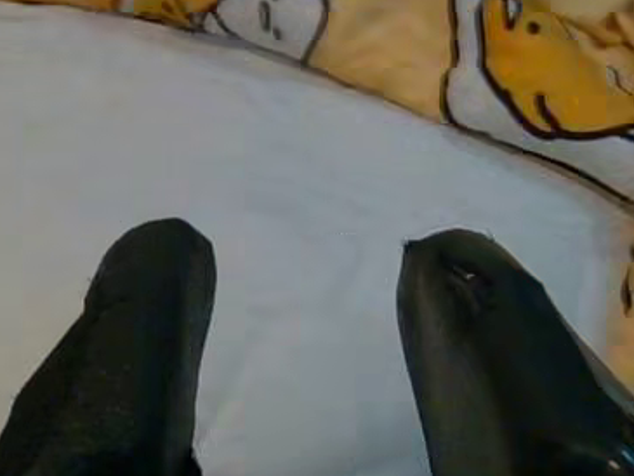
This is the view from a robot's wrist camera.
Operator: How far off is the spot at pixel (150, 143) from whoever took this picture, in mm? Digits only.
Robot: 470
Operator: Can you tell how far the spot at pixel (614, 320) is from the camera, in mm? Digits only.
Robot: 379
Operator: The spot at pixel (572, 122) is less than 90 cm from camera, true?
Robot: Yes
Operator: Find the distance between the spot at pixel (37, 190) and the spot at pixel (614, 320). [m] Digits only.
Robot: 0.34
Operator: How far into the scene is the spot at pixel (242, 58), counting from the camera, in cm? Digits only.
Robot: 56
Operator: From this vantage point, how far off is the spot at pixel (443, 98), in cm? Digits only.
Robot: 48
